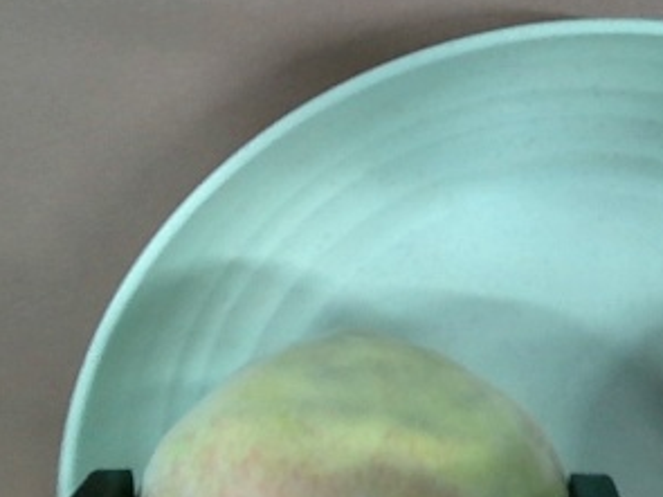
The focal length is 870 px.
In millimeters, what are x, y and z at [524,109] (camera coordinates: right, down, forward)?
(40, -29, 175)

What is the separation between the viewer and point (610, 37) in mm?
157

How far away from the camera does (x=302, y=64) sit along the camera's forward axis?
0.613 ft

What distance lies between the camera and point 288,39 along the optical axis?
18.6 centimetres

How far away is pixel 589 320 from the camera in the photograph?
0.196 m

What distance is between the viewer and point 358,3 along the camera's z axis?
0.598 feet

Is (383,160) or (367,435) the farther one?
(383,160)

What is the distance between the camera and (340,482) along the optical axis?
0.426ft

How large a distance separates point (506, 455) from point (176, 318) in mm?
80

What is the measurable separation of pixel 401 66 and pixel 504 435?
0.223ft

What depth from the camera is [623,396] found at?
0.659 feet

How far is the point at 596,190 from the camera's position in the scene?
18.5 cm

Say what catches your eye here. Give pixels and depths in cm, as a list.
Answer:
- plate (592, 163): 18.2 cm

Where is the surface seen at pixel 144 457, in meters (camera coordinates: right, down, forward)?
(-0.041, 0.046, 0.203)

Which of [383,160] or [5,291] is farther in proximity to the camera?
[5,291]

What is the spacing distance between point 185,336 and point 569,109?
95 mm

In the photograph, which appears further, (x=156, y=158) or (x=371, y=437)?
(x=156, y=158)

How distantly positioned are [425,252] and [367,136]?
0.106ft
